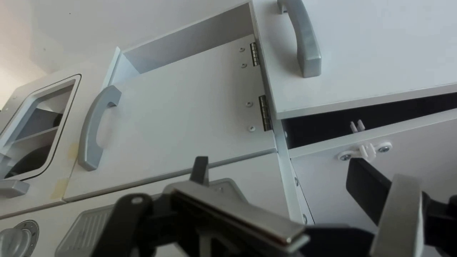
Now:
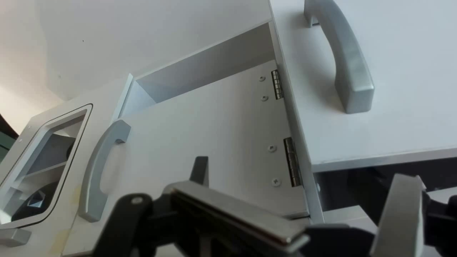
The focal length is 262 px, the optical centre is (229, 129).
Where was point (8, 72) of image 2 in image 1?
out of view
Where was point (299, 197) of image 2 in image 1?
[269, 138]
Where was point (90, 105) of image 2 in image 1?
[79, 75]
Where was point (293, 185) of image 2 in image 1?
[265, 130]
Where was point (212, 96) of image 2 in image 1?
[198, 64]
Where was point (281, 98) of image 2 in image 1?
[258, 65]
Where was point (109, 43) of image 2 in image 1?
[96, 16]
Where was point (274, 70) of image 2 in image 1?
[252, 43]
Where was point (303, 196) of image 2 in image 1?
[273, 137]
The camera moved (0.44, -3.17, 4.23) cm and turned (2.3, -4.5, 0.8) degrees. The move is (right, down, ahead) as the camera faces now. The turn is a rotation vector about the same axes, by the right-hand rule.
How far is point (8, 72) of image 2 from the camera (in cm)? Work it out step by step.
Match in image 1: out of view, so can't triangulate
Estimated depth ≈ 51.5 cm
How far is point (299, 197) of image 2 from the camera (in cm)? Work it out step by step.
Match in image 1: (269, 138)
Lens distortion: small
Corrected for the turn = (269, 138) rotated by (-2.3, 4.5, -0.8) degrees = (291, 148)
Shift in y = 148 − 197 = -49 px
Pixels from centre = 148 − 129 = 19 px
Depth = (focal length × move down − pixels from centre × move ahead) / shift = (262 × (-3.17) − 19 × 4.23) / (-49) = (-830.54 − 80.37) / (-49) = -910.91 / (-49) = 18.6 cm
